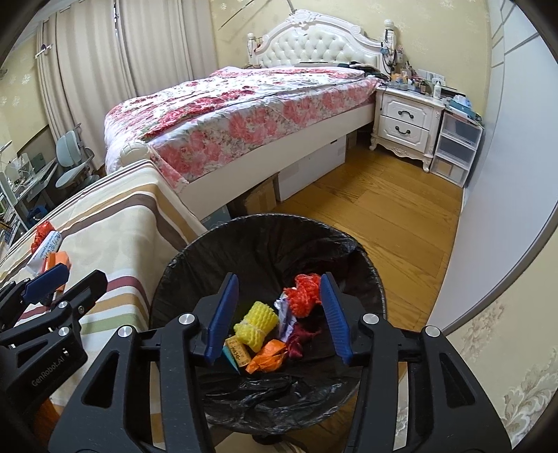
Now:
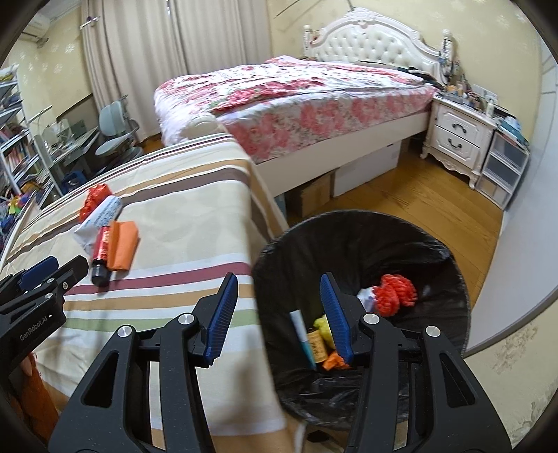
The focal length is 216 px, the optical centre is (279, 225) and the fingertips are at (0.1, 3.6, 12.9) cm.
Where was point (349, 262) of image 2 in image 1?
[262, 266]
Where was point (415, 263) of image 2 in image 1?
[324, 260]
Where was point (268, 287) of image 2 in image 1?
[173, 296]
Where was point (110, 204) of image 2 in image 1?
[51, 238]
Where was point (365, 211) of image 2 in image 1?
[264, 215]
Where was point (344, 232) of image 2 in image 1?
[249, 238]
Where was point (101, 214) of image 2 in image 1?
[45, 247]
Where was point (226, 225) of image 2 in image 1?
[121, 246]
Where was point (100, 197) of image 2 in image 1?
[44, 233]
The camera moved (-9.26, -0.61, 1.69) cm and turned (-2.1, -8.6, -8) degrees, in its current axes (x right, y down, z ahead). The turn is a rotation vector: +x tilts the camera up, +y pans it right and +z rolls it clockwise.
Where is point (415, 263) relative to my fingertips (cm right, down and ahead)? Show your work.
Match in image 1: (324, 260)
Lens distortion: too large to triangulate
Estimated depth: about 25.4 cm
Right of the camera: about 19.0 cm
Down from the camera: about 5.4 cm
Offset = (right, down, depth) - fingertips = (19.0, 5.4, 25.4) - (0.1, 3.6, 12.9) = (18.9, 1.8, 12.5) cm
Between the fingers? no
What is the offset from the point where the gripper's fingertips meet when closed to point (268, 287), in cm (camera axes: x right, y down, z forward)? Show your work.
Match in image 1: (173, 296)
Lens distortion: too large to triangulate
Estimated depth: about 24.8 cm
Right of the camera: about -1.4 cm
Down from the camera: about 7.4 cm
Offset = (right, down, depth) - fingertips = (-1.4, 7.4, 24.8) - (0.1, 3.6, 12.9) = (-1.5, 3.8, 11.9) cm
Between the fingers? no
